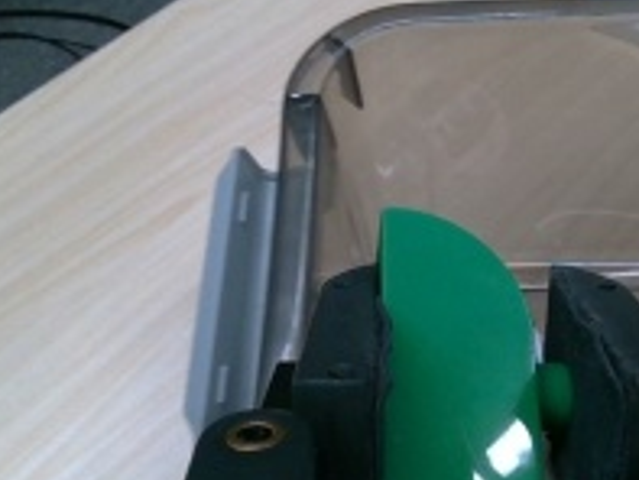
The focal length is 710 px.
Relative to the camera, the green rounded block at (458, 390) sits at a depth of 91 mm.
From where the picture was taken, the spot at (183, 235) is about 335 mm away.
From where the picture was taken, the spot at (283, 163) is about 189 mm away.
In the real scene, the spot at (251, 163) and the green rounded block at (458, 390) are separated by 139 mm, point to point.
